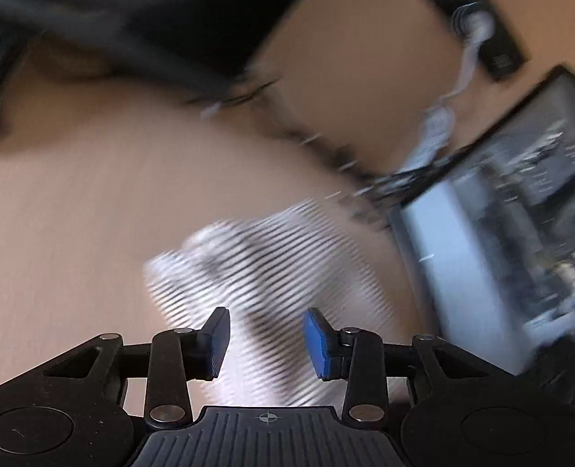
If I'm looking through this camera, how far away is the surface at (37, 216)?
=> 18.7 cm
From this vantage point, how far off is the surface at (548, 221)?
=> 33.8 cm
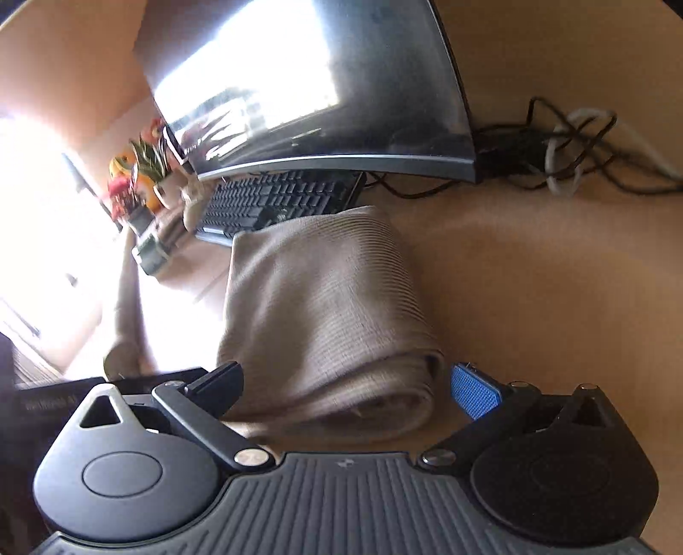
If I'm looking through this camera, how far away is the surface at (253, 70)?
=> 27.1 cm
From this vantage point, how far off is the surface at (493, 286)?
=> 22.4 cm
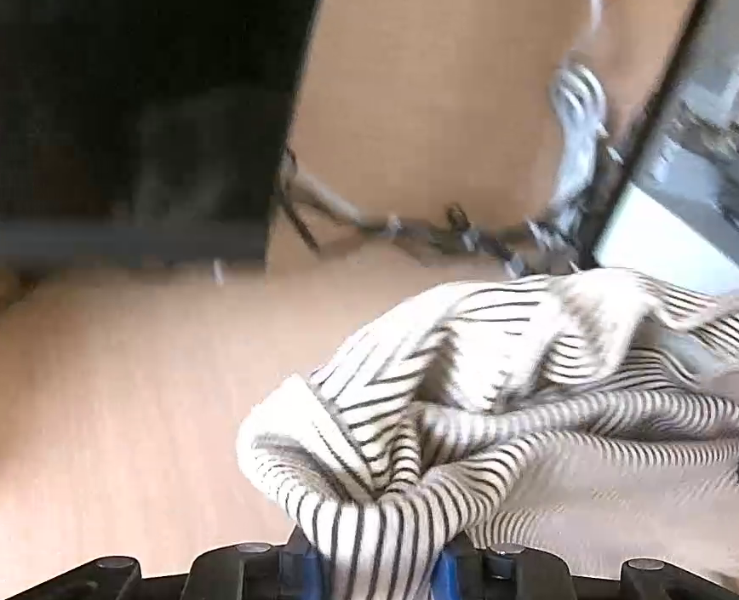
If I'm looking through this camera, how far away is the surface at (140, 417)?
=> 30.5 cm
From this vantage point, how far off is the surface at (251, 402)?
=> 33.9 cm
